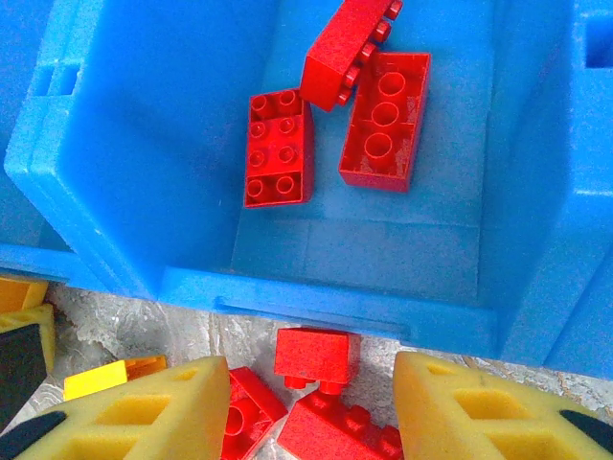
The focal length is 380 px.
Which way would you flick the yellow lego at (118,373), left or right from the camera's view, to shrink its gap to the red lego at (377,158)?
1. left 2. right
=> 2
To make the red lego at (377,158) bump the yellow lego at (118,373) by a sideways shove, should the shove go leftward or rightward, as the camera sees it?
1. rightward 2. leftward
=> 2
